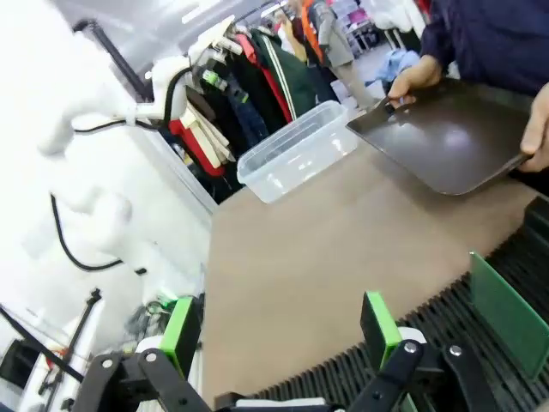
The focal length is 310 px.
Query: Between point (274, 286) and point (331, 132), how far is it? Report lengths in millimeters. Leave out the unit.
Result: 389
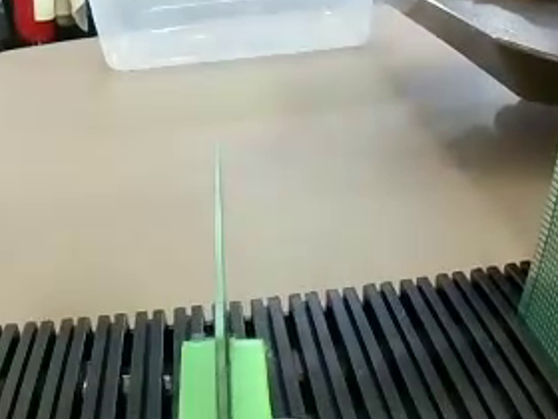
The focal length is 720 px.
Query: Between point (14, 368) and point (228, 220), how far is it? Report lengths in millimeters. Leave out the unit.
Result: 176
